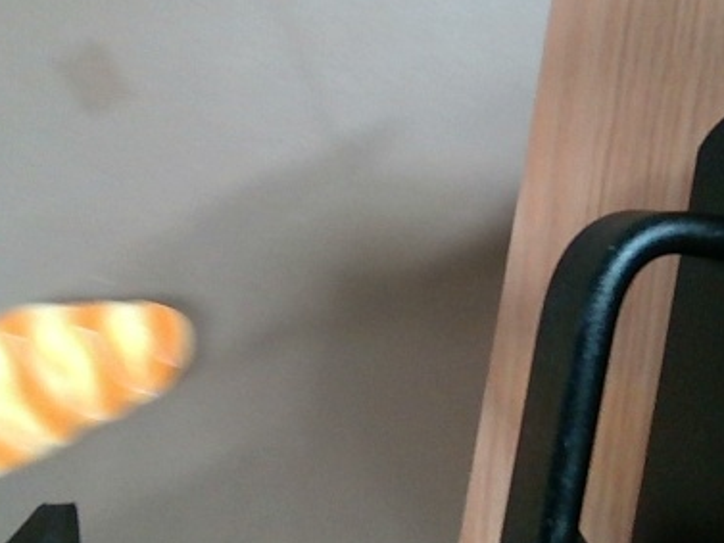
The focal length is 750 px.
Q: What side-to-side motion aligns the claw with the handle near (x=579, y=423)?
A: The lateral shift required before the jaws line up with the handle near (x=579, y=423) is 4.7 centimeters to the right.
